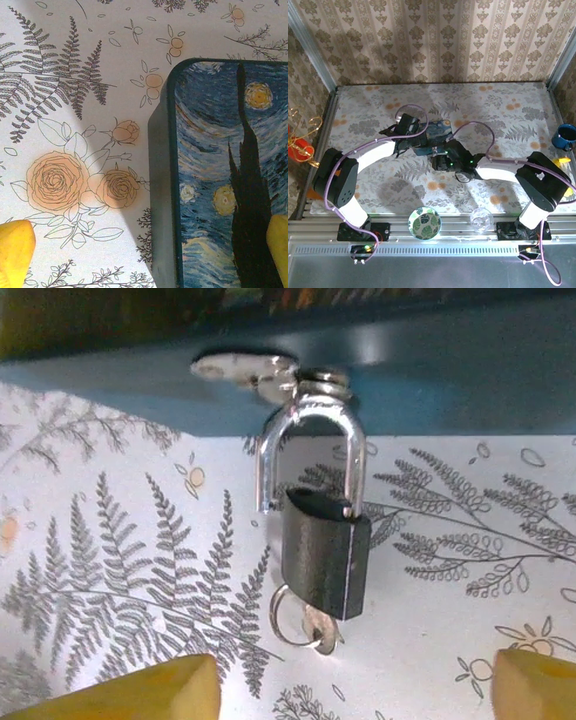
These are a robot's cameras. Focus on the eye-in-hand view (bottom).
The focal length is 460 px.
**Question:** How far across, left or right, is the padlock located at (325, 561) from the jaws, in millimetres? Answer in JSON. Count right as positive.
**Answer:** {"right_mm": -7}

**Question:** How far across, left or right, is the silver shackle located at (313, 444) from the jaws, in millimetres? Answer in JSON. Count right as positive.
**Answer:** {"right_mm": -13}

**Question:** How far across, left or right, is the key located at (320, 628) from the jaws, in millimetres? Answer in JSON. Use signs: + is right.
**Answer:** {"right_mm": -10}

